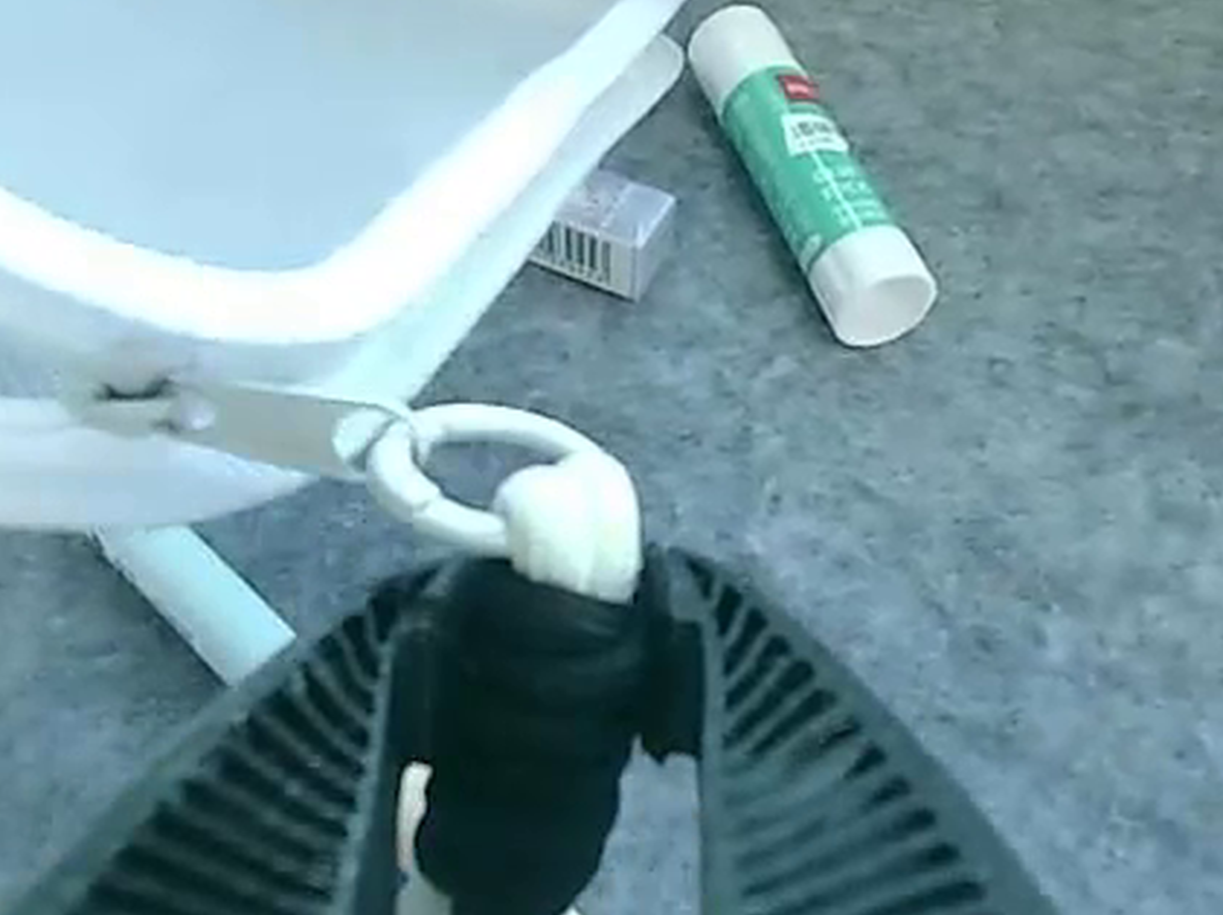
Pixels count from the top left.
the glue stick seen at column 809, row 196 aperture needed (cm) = 2
